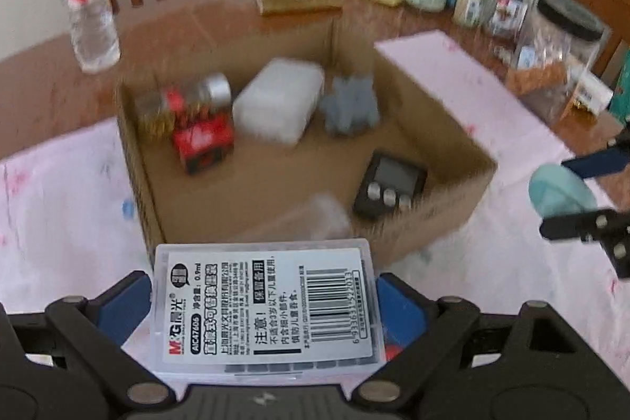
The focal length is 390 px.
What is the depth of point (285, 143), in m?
0.363
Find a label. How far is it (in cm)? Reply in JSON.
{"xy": [234, 307], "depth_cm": 13.7}
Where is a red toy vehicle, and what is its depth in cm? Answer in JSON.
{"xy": [205, 142], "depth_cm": 33.2}
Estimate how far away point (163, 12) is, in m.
0.591
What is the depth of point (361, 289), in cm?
14.0
